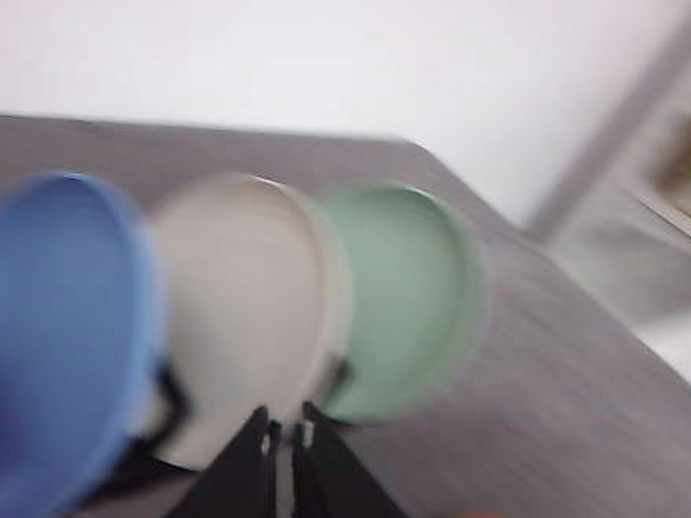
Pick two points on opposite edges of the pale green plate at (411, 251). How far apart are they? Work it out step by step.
Physical size ≈ 18.3 cm
Opposite edges: (401, 186), (406, 409)
Apparent size = √((406 − 401)² + (409 − 186)²) = 223 px
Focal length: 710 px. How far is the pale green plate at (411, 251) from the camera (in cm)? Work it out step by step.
Distance = focal length × physical size ÷ apparent size = 710 × 18.3 ÷ 223 = 58.3 cm
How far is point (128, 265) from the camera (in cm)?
38.1
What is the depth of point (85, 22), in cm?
76.6
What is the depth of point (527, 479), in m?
0.65
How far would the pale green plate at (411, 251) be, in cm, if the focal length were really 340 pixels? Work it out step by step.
Distance = focal length × physical size ÷ apparent size = 340 × 18.3 ÷ 223 = 27.9 cm
